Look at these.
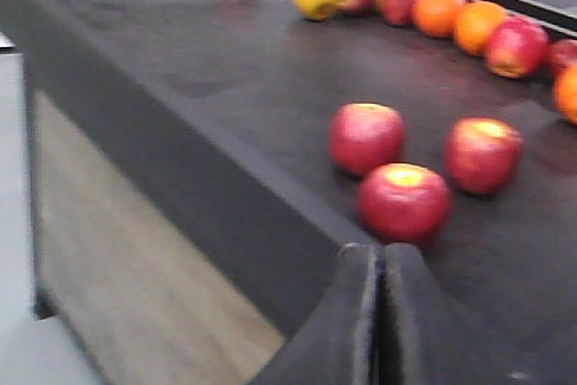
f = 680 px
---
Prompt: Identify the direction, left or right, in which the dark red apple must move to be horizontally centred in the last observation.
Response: left

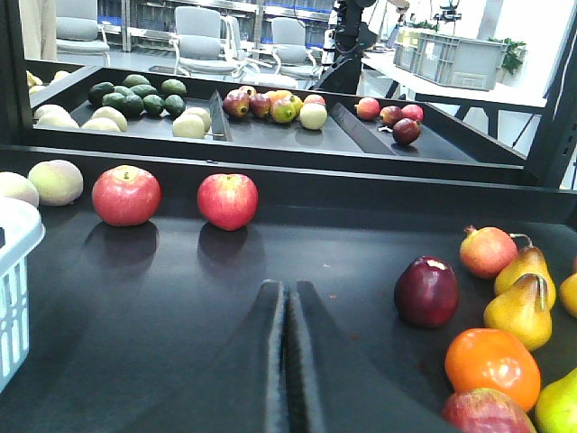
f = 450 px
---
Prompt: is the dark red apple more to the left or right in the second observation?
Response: right

